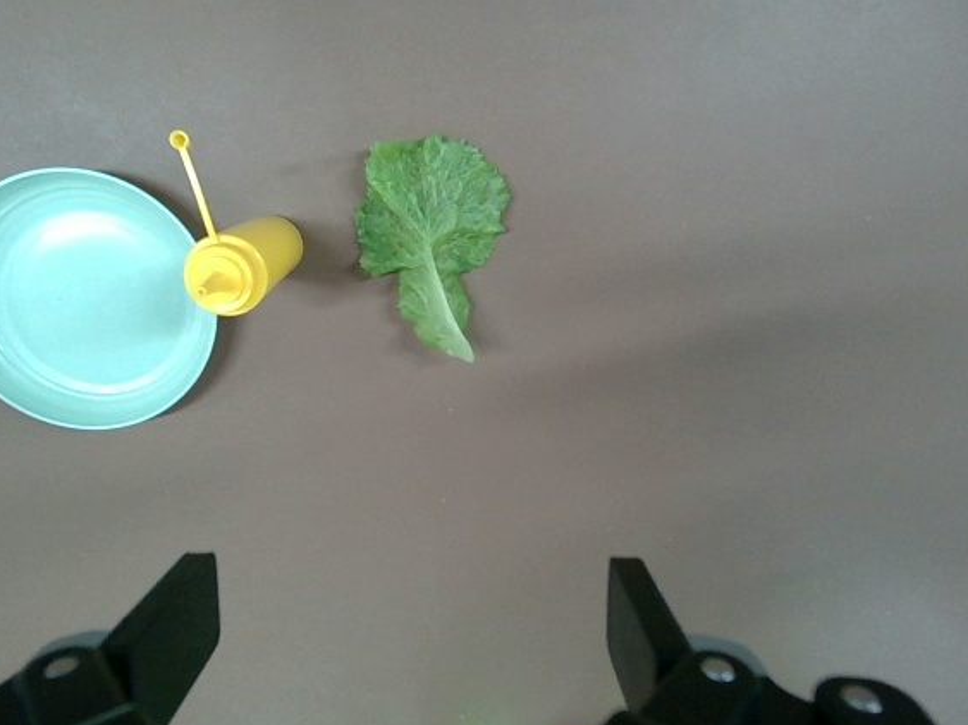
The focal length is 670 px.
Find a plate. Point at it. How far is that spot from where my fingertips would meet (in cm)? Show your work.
Where the fingertips would meet: pixel (419, 573), depth ≈ 16.4 cm
Plate: pixel (71, 315), depth ≈ 51.2 cm
Ahead = object depth - fingertip depth = 51.2 - 16.4 = 34.8 cm
Right of the fingertips ≈ -29.3 cm
Down from the fingertips ≈ -7.2 cm
Straight-line distance = √(ahead² + right² + down²) = √(34.8² + (-29.3)² + (-7.2)²) = 46.1 cm
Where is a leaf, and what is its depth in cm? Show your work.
Pixel: (430, 212)
Opposite edges: (406, 318), (449, 139)
Size in the image = √((449 - 406)² + (318 - 139)²) = 184 px
True size ≈ 13.9 cm
Depth = focal length × true size / size in the image = 670 × 13.9 / 184 = 50.6 cm
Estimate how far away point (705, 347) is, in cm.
56.2
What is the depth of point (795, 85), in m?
0.515
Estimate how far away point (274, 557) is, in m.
0.578
